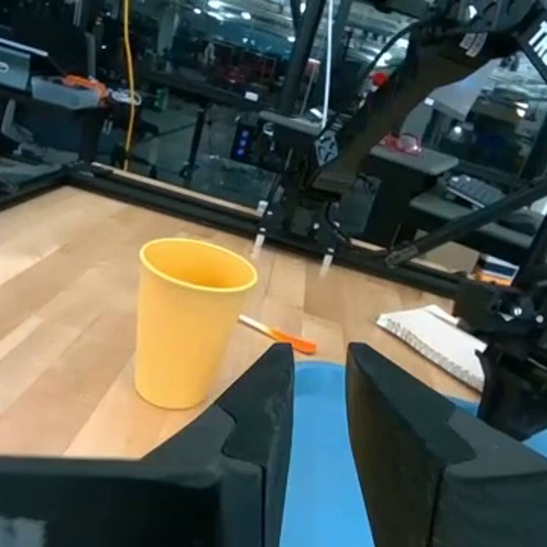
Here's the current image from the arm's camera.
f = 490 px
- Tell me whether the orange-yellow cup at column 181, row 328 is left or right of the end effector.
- Left.
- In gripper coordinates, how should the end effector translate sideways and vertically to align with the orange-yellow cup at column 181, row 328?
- Left: 7.3cm, down: 9.2cm.
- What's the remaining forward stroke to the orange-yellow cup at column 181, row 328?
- Around 20.8cm.
